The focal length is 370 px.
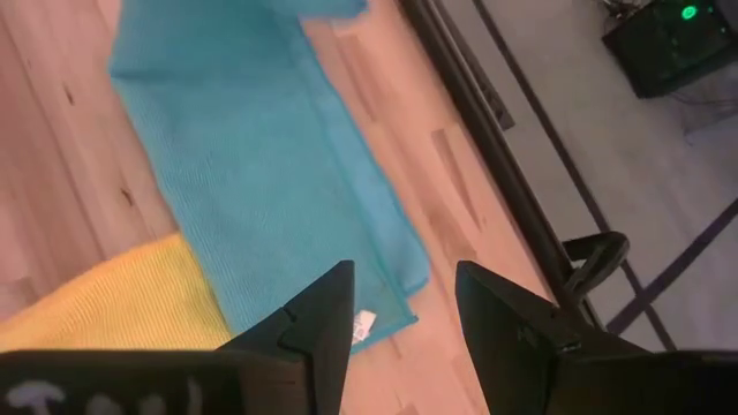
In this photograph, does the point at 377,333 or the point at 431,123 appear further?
the point at 431,123

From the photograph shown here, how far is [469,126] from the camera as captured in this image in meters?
0.38

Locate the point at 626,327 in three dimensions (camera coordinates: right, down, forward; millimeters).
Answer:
(1098, 514, 1593)

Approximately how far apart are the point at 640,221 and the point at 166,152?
2.19 meters

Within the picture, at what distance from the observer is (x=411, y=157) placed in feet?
1.12

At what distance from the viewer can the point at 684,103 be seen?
239.3 centimetres

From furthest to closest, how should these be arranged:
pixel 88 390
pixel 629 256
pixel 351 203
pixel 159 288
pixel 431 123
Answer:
1. pixel 629 256
2. pixel 431 123
3. pixel 351 203
4. pixel 159 288
5. pixel 88 390

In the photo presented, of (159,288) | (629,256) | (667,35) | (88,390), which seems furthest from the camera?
(667,35)

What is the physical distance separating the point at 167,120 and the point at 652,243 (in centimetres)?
222.5

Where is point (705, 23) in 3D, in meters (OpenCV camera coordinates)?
(1.725, -0.959, 1.919)

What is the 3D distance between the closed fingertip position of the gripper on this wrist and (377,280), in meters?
0.18

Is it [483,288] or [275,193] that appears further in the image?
[275,193]

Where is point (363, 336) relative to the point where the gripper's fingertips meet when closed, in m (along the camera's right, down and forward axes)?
(-0.016, 0.072, 0.158)

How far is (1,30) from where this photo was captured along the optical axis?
238 millimetres

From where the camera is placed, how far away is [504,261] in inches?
13.84

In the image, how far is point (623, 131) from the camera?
203.3 cm

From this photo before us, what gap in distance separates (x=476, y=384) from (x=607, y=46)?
102.68 inches

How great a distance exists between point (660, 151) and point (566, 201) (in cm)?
95.6

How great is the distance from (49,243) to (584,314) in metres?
0.42

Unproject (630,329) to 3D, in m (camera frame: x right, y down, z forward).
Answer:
(1.118, 0.521, 1.600)

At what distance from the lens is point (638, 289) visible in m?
1.70

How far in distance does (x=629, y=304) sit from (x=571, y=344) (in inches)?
77.69

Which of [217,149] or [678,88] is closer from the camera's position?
[217,149]

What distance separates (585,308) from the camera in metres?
0.35

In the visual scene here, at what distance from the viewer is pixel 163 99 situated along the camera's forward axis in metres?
0.27

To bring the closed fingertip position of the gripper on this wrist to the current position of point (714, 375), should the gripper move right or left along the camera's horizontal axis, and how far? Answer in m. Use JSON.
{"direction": "right", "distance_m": 0.022}

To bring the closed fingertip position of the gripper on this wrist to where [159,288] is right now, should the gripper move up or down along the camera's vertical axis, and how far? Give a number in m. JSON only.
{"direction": "down", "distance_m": 0.029}
